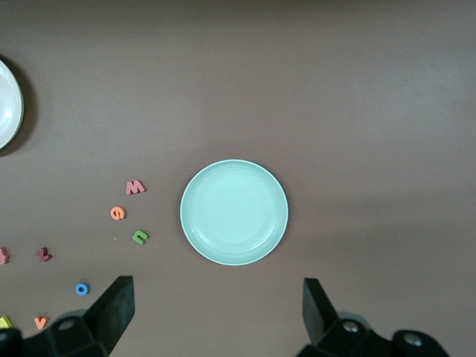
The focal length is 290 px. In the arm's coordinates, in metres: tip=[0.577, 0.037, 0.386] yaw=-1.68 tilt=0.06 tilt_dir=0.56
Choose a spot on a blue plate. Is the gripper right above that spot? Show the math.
Blue plate: at (233, 207)
Where the gripper would land: (239, 197)
Error right in the image: about -0.012 m
Error up in the image: about -0.021 m
Image right, in the arm's axes = (cos(yaw), sin(yaw)) = (cos(-1.68), sin(-1.68)) = (-0.109, -0.994)
Image up, in the arm's axes = (-sin(yaw), cos(yaw)) = (0.994, -0.109)
Move = error right * image right + error up * image up = -0.012 * (-0.109, -0.994) + (-0.021) * (0.994, -0.109) = (-0.020, 0.014) m
New position = tip + move = (0.577, 0.037) + (-0.020, 0.014) = (0.557, 0.051) m
Distance to move = sqrt((-0.020)^2 + 0.014^2) = 0.024 m
Lined up (within 0.02 m)? 0.024 >= 0.02, so no
